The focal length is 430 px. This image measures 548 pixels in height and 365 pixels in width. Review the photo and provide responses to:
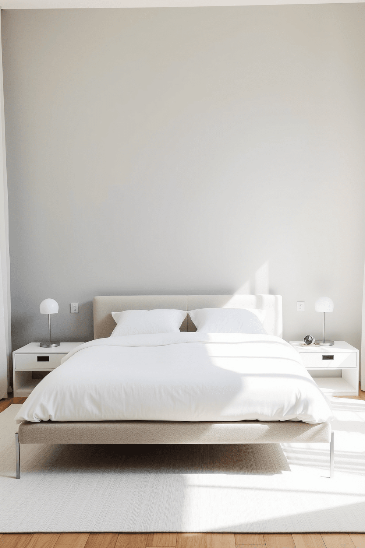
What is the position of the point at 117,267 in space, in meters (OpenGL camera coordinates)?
(-0.62, 0.07, -4.10)

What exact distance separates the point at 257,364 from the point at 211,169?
7.01 ft

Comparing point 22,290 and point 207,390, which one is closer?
point 207,390

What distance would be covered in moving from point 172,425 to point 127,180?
98.6 inches

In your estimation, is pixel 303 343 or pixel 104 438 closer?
pixel 104 438

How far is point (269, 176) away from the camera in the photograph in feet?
13.2

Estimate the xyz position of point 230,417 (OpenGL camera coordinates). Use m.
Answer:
(0.25, -0.76, -2.26)

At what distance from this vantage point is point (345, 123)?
395 cm

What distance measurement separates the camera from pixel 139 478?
2.27 metres

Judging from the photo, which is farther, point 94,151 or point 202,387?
point 94,151

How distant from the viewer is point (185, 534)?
6.03ft

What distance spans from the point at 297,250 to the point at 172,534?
9.20ft

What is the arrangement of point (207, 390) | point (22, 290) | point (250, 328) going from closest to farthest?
point (207, 390), point (250, 328), point (22, 290)

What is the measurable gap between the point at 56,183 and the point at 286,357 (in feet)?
8.81

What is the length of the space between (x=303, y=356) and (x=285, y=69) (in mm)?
2604

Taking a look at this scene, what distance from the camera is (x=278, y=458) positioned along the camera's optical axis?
251cm

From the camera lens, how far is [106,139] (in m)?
4.05

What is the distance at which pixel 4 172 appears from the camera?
392 centimetres

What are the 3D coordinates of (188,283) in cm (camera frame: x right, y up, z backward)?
(6, -9, -409)

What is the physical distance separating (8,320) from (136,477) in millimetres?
2258

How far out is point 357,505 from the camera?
6.70 feet

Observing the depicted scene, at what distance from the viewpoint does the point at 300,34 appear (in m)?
3.92

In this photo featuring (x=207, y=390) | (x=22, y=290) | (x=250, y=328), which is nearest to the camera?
(x=207, y=390)
